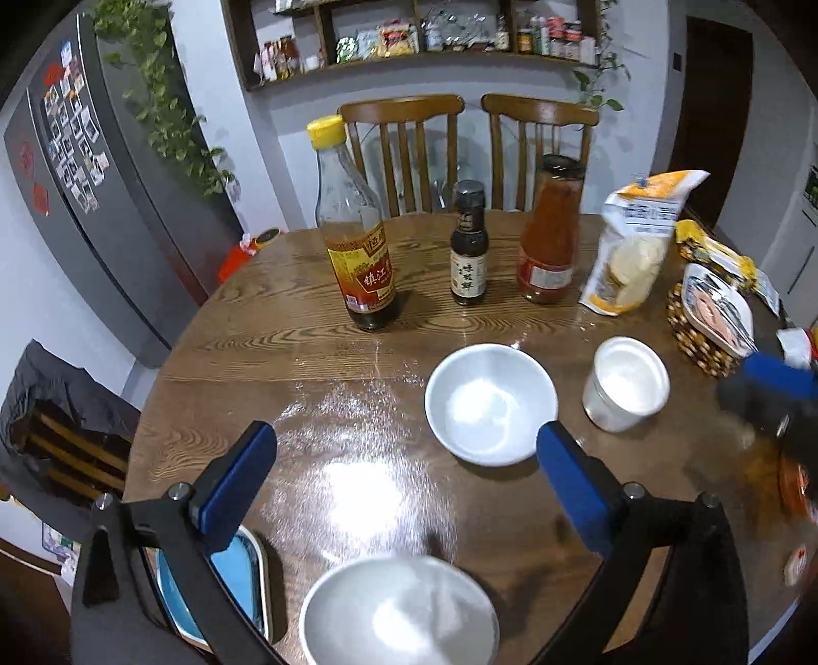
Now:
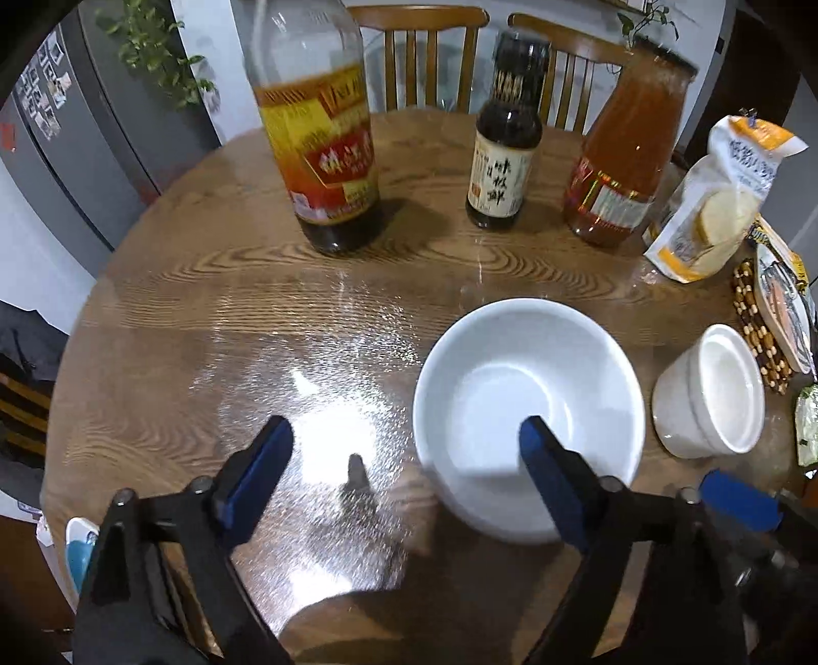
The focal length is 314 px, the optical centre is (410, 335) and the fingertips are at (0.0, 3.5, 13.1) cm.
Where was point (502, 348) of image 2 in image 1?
[473, 375]
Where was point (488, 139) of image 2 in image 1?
[457, 253]
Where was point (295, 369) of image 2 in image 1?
[357, 400]
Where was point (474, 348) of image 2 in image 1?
[456, 375]
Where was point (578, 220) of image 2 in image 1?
[526, 290]
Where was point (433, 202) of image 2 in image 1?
[430, 291]
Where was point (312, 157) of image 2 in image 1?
[360, 277]
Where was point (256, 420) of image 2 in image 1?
[333, 432]
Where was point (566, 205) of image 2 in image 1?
[518, 280]
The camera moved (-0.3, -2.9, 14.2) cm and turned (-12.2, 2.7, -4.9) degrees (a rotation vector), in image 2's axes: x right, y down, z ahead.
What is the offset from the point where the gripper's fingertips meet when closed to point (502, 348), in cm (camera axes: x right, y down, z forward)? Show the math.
Same point in image 1: (473, 375)
Lens distortion: small
Without the rotation = (473, 375) rotated by (12.2, -2.7, 4.9) degrees = (457, 312)
Disparity in x = 457 - 502 = -45 px
Pixels from centre = 457 - 410 = 47 px
Depth = (focal length * move right - pixels from centre * move ahead) / disparity = (314 * (-0.3) - 47 * 14.2) / (-45) = (-94.2 - 667.4) / (-45) = -761.6 / (-45) = 16.9 cm
Right of the camera ~ 5.1 cm
Down from the camera ~ 0.8 cm
Offset = (right, down, depth) - fingertips = (5.1, 0.8, 16.9) - (0.0, 3.5, 13.1) = (5.1, -2.7, 3.8) cm
Between the fingers? no
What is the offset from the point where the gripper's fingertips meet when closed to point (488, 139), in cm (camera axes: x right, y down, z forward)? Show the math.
Same point in image 1: (457, 253)
Lens distortion: too large to triangulate
Depth by eye ~ 17.1 cm
Right of the camera ~ 5.1 cm
Down from the camera ~ -12.7 cm
Offset = (right, down, depth) - fingertips = (5.1, -12.7, 17.1) - (0.0, 3.5, 13.1) = (5.1, -16.2, 4.0) cm
Between the fingers? no
